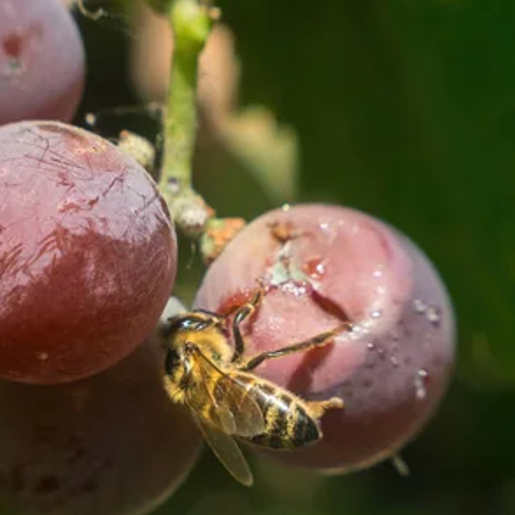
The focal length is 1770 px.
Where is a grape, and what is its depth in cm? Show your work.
Location: (337, 293)
Opposite edges: (270, 212), (410, 437)
Apparent size = √((410 − 270)² + (437 − 212)²) = 265 px
Actual size ≈ 1.9 cm
Distance from the camera = focal length × actual size ÷ apparent size = 1770 × 1.9 ÷ 265 = 12.7 cm
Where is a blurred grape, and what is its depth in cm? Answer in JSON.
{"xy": [74, 440], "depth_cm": 13.2}
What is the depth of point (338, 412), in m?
0.13
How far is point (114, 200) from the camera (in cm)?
11.5
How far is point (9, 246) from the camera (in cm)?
11.4
